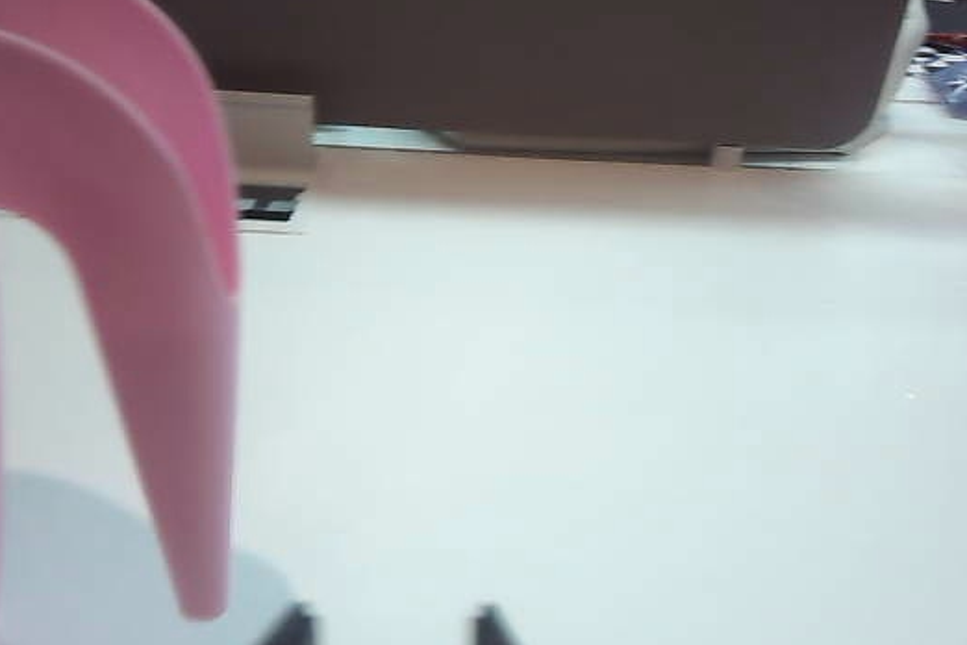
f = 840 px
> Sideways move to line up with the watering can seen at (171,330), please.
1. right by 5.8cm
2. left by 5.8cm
2
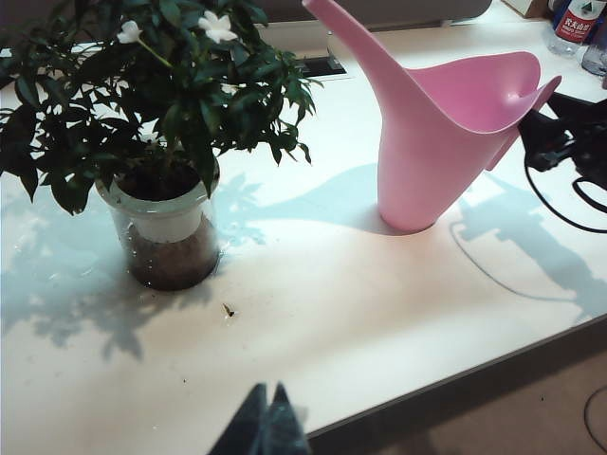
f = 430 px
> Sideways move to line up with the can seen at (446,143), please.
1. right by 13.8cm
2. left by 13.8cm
1
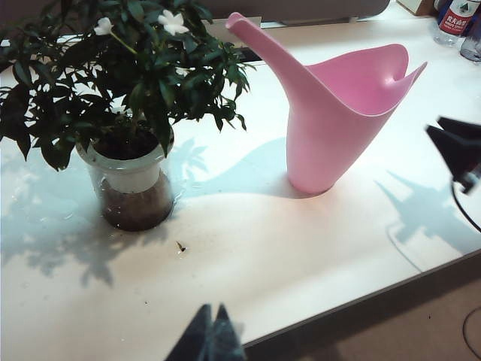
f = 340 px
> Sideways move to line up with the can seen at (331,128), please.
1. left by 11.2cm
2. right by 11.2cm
2
